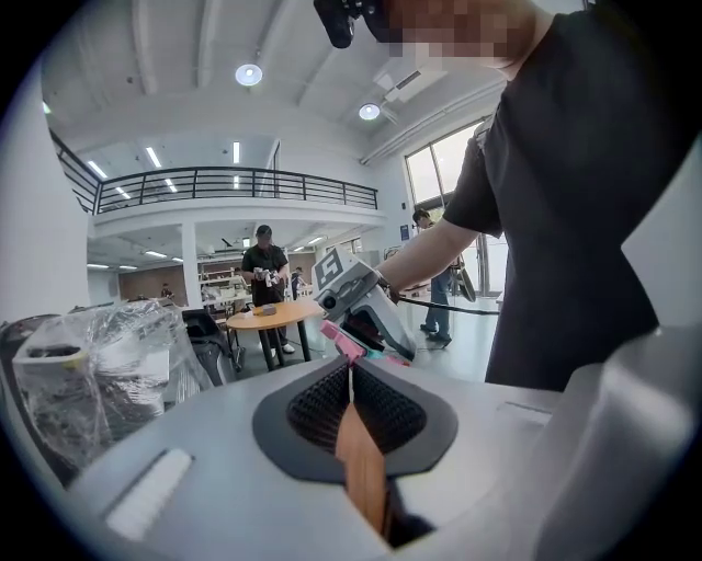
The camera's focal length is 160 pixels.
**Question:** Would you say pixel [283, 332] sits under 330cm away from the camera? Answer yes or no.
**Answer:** yes

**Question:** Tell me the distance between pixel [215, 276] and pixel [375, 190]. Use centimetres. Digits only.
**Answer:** 533.8

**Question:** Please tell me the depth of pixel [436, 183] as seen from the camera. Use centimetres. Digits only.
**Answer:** 391.4

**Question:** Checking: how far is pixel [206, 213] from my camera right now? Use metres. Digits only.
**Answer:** 2.535

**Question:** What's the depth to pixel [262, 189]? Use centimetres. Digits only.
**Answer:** 342.1

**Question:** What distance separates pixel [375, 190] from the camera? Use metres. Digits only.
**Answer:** 5.233

